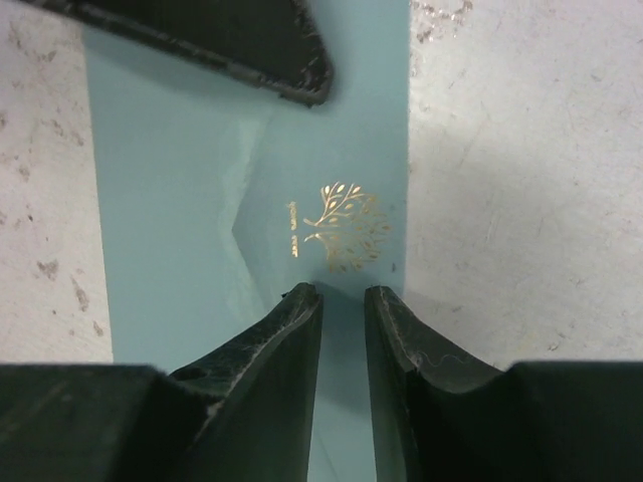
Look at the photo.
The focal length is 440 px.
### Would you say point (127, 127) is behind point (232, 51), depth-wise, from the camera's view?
Yes

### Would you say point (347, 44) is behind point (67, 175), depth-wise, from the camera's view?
No

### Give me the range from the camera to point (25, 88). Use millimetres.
I'd say 161 millimeters.

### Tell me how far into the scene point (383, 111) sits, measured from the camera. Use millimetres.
Approximately 144 millimeters.

